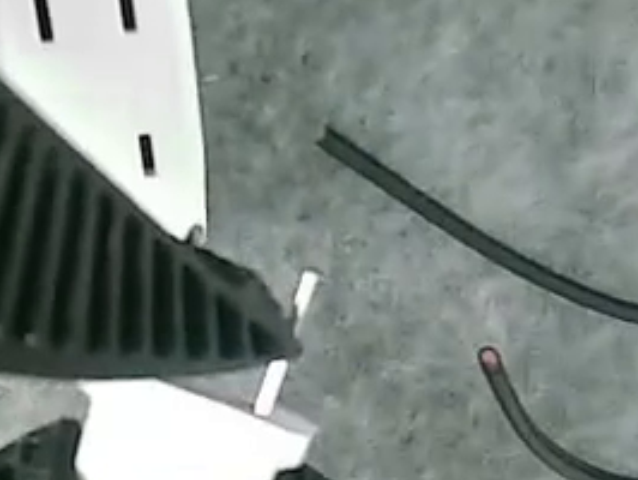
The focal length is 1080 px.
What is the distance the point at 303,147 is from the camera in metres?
0.189

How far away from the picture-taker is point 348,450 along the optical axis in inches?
8.22

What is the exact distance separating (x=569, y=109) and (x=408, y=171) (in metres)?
0.030

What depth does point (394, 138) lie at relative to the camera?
0.627ft

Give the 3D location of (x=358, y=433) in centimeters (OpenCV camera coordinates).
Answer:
(0.8, 3.7, 20.8)

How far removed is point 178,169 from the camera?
171 mm

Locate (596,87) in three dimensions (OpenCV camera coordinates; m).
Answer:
(0.048, -0.026, 0.195)

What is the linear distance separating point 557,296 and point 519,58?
0.045 m

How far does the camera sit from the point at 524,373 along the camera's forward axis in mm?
210

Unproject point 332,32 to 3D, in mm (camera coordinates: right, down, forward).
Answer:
(2, -34, 184)

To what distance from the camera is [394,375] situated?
20.5 cm

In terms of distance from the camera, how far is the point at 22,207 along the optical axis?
0.066m

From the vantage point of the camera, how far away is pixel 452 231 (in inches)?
7.69

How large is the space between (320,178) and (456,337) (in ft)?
0.135

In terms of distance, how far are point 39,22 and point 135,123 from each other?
0.068ft

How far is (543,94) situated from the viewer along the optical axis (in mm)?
193

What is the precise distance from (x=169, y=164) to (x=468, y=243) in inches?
2.31
